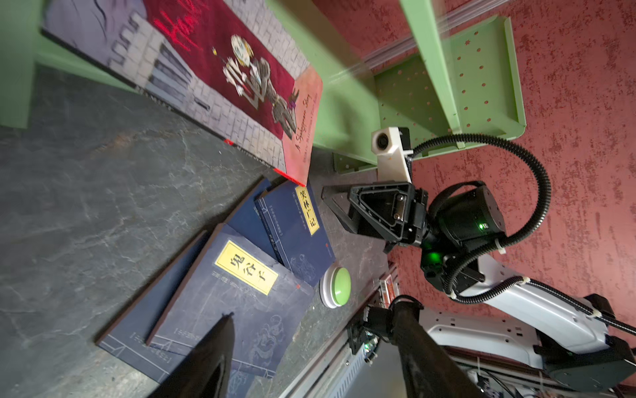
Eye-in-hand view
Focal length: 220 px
After going 20 cm forward, am I still short of the book at (210, 57)?
A. No
B. Yes
A

Say whether the yellow label at (235, 260) is left of the gripper.
A. Yes
B. No
A

How far does the cover at (237, 281) sit from the gripper fingertips?
A. 87.9 cm
B. 43.7 cm
C. 177.0 cm
D. 21.7 cm
D

find the forward offset of the yellow label at (235, 260) from the fingertips along the tool axis
A. 32.5 cm
B. 15.5 cm
B

On which side, left or right, of the fingers is the book at (210, 57)?
A. right
B. left
B

